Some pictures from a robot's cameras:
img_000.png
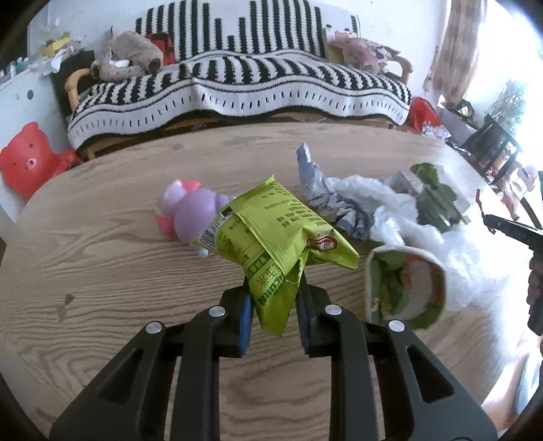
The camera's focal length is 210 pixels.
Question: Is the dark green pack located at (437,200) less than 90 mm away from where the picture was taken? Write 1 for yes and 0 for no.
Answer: 0

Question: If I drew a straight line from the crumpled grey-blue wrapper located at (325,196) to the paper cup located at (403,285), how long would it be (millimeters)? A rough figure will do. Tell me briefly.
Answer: Somewhere around 115 mm.

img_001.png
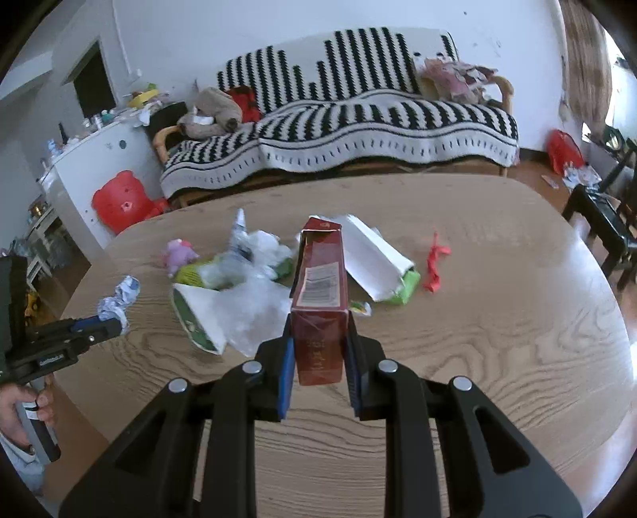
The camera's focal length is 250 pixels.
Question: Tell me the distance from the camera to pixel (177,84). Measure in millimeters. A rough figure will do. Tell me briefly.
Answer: The depth is 1147 mm.

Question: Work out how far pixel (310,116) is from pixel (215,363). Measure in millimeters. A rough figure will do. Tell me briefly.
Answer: My estimate is 951 mm.

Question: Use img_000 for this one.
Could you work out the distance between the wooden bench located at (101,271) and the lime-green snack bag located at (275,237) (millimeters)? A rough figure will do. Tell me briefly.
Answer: I'd say 199 mm.

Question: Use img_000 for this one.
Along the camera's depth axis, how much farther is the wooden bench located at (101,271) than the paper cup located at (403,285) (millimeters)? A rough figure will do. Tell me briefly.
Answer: by 34 mm

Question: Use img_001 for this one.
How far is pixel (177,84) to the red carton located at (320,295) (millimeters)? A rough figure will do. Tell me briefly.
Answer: Close to 1911 mm.

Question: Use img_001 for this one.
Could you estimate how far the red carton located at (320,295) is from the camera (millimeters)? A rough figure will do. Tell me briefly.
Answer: Roughly 105 mm from the viewpoint.

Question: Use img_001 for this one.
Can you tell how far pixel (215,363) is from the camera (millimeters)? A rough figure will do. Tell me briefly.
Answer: It's roughly 241 mm from the lens.

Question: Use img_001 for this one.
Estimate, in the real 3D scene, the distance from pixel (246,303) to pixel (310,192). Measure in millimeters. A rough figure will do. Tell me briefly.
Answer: Just about 303 mm.

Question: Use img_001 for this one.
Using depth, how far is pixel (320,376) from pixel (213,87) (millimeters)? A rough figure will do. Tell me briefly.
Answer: Looks like 1533 mm.

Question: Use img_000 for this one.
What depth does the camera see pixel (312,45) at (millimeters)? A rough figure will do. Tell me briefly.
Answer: Approximately 925 mm.

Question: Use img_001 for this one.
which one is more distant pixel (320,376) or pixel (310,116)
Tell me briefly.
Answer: It would be pixel (310,116).

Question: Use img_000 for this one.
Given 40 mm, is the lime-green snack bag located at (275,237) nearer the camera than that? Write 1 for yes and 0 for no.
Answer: 0

